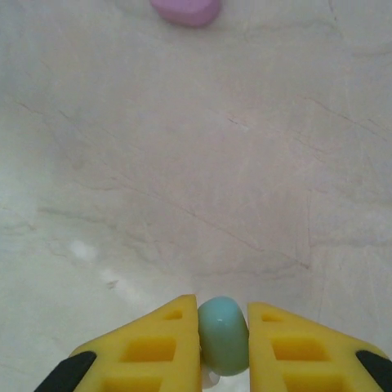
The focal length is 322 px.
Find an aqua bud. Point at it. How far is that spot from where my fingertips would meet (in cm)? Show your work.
Where the fingertips would meet: pixel (225, 317), depth ≈ 9.3 cm
Aqua bud: pixel (223, 335), depth ≈ 8.0 cm
Forward = object depth − fingertip depth = 8.0 − 9.3 = -1.3 cm
Right of the fingertips ≈ -0.1 cm
Down from the fingertips ≈ 0.0 cm
Distance = √(forward² + right² + down²) = √((-1.3)² + (-0.1)² + 0.0²) = 1.3 cm
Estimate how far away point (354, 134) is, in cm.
23.8
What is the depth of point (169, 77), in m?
0.266
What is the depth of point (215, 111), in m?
0.258
